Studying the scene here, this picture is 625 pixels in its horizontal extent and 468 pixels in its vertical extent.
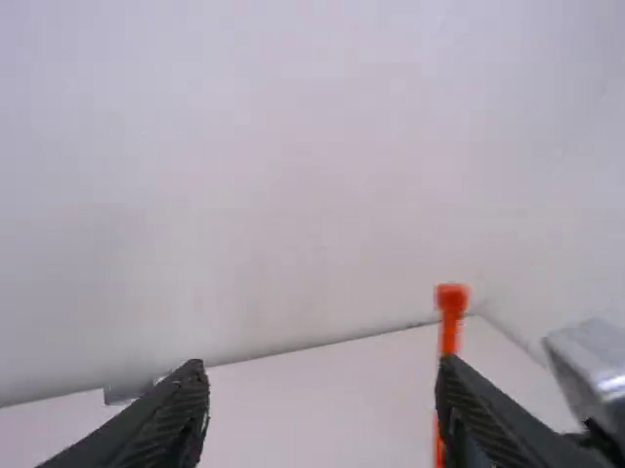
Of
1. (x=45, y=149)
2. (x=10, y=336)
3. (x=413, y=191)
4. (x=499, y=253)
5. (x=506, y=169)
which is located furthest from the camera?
(x=499, y=253)

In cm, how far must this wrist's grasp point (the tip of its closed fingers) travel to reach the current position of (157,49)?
35.5

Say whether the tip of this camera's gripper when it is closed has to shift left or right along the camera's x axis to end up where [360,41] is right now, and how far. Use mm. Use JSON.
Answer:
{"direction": "right", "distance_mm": 45}

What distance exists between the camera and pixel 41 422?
1.386ft

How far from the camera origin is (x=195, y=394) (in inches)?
3.40

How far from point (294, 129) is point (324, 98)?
2.00 inches

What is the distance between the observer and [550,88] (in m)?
0.67

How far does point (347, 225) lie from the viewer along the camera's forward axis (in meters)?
0.58

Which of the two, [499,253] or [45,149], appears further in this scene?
[499,253]

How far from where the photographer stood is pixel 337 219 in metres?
0.56

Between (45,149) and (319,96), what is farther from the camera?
(319,96)

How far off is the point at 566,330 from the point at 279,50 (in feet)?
1.21

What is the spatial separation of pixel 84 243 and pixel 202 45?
23.5cm

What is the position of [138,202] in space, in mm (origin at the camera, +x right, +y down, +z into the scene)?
(-194, -38, 404)

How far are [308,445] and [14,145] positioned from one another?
46.5 centimetres

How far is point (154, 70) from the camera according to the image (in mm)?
351

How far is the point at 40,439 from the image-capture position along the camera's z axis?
0.41 meters

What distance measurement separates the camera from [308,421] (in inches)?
20.84

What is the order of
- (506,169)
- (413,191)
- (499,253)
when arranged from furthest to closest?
(499,253) → (506,169) → (413,191)

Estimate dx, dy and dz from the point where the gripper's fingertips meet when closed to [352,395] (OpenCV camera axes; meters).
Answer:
(0.048, 0.214, 0.504)

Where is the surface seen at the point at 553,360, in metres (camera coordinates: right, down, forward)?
(0.095, 0.050, 0.155)

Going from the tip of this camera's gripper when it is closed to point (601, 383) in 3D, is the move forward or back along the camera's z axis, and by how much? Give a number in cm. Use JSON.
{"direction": "forward", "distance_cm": 3.1}

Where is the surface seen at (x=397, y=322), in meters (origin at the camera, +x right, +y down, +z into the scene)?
(0.160, 0.176, 0.795)

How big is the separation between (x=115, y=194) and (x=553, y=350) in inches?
15.56

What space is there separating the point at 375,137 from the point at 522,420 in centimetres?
49.0

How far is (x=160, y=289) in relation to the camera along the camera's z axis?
18.49 inches

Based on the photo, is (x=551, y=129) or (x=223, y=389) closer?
(x=223, y=389)
